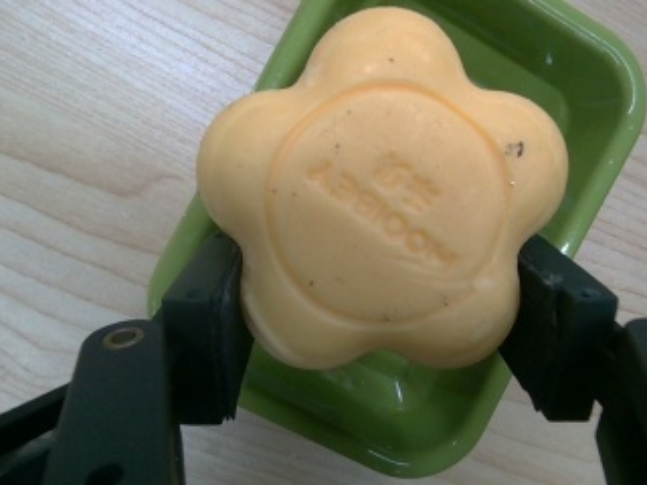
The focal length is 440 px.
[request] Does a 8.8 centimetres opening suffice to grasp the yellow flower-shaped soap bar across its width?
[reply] yes
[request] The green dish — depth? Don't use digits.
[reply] thirteen centimetres
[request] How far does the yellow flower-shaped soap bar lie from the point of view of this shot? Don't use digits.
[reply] seven centimetres
